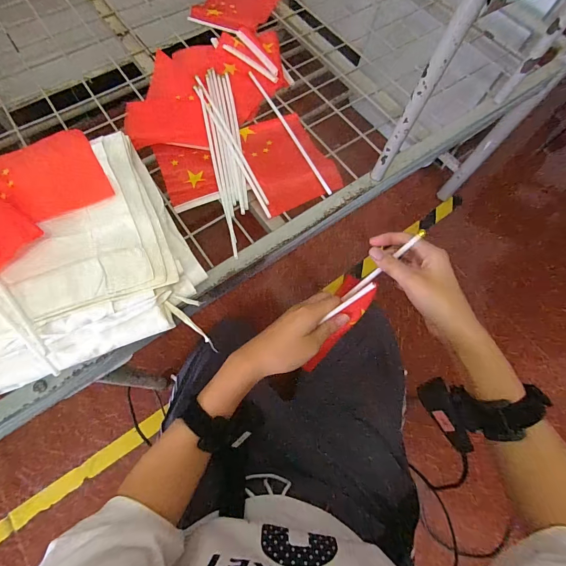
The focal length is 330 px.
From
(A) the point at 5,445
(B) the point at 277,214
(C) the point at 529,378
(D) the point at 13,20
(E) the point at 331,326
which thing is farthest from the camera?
(C) the point at 529,378

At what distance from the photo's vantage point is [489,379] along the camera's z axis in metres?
0.324

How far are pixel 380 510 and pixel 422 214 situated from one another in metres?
0.874

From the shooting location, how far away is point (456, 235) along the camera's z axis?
104.3 centimetres

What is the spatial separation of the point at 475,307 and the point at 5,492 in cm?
125.7

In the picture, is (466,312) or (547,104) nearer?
(466,312)

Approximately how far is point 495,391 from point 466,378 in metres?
0.025

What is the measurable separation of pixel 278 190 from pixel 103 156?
24.0cm

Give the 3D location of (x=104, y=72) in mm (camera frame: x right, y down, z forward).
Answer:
(-323, -382, 564)

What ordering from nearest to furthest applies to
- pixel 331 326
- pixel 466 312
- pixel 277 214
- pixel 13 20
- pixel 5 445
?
pixel 466 312
pixel 331 326
pixel 277 214
pixel 13 20
pixel 5 445

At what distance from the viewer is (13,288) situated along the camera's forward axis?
33.3 centimetres

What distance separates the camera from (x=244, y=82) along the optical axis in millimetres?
557

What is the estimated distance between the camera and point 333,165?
51.2 centimetres

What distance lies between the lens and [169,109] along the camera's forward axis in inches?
20.29

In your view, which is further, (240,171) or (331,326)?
(240,171)

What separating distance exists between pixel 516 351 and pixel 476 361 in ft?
2.539

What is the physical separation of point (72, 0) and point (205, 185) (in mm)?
542

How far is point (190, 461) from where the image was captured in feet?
1.103

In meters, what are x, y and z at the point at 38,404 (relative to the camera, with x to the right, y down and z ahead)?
(-0.277, 0.136, 0.369)

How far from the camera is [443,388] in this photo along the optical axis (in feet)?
1.211

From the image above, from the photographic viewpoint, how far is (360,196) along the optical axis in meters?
0.504

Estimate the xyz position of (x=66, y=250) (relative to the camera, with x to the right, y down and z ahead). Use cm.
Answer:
(-24.9, -3.8, 36.6)
